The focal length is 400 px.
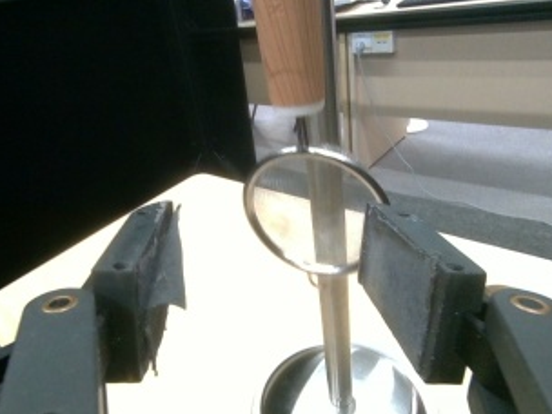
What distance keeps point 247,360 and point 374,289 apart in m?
0.307

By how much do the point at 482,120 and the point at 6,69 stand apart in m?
1.510

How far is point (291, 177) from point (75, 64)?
1.191 metres

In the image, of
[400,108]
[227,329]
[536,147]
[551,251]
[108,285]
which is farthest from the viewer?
[536,147]

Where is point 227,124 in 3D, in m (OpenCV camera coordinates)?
(-0.183, -0.309, 1.463)

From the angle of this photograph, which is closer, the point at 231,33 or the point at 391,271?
the point at 391,271

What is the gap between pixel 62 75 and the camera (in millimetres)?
1102

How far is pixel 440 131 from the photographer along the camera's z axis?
2116mm

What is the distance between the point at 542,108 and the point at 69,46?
4.803ft

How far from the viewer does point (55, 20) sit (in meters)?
1.056

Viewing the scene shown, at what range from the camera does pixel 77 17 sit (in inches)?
43.28

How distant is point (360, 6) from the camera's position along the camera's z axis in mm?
1576

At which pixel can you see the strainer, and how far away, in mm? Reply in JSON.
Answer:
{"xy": [313, 209], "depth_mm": 196}

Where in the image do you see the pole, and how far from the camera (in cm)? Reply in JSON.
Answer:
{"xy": [335, 258], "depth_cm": 20.4}

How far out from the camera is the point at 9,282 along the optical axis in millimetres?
1115

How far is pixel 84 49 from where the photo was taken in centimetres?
113.3

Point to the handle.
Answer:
[287,44]

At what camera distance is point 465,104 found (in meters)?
1.446

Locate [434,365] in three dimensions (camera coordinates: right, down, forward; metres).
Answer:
(0.031, 0.032, 0.083)
